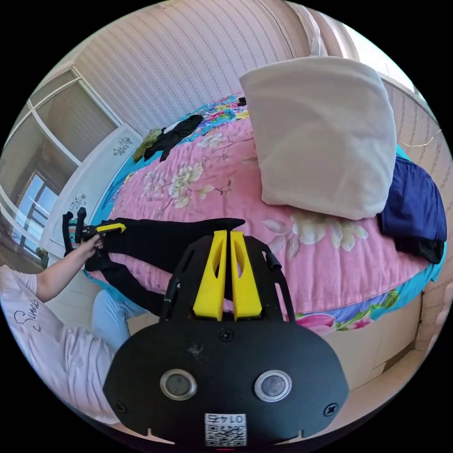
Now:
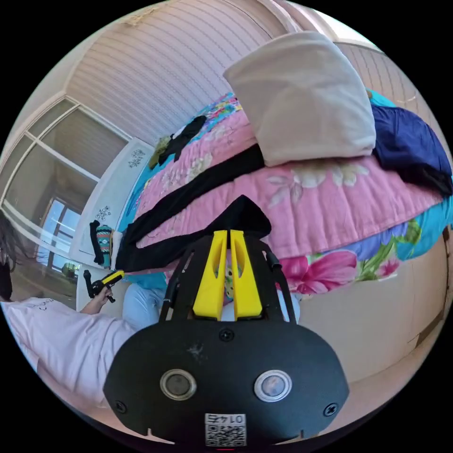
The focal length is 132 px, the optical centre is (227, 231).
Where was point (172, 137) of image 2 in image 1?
[163, 131]
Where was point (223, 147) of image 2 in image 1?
[216, 161]
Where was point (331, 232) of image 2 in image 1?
[317, 296]
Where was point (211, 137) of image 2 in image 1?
[204, 143]
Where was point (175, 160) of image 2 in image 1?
[161, 159]
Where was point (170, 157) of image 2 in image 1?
[156, 154]
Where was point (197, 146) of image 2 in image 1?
[187, 150]
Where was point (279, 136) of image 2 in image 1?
[288, 177]
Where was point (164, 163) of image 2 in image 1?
[149, 158]
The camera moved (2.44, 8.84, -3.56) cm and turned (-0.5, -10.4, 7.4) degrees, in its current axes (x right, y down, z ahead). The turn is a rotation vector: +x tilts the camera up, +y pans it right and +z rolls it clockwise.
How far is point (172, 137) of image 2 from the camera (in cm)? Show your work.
In image 1: (163, 131)
Lens distortion: too large to triangulate
Estimated depth: about 123.8 cm
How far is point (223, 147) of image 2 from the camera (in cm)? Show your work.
In image 1: (216, 161)
Lens distortion: too large to triangulate
Estimated depth: about 49.8 cm
